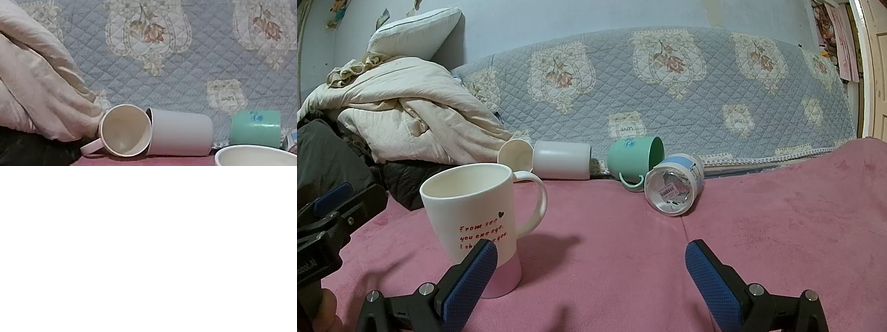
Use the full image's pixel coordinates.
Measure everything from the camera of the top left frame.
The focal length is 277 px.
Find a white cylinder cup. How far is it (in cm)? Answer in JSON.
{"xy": [180, 132], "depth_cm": 44.3}
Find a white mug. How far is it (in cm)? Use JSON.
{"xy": [126, 130], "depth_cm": 44.2}
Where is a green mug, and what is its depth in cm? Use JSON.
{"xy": [256, 126], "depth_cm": 44.1}
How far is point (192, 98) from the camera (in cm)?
58.5
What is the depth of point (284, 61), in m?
0.599
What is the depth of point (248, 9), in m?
0.600
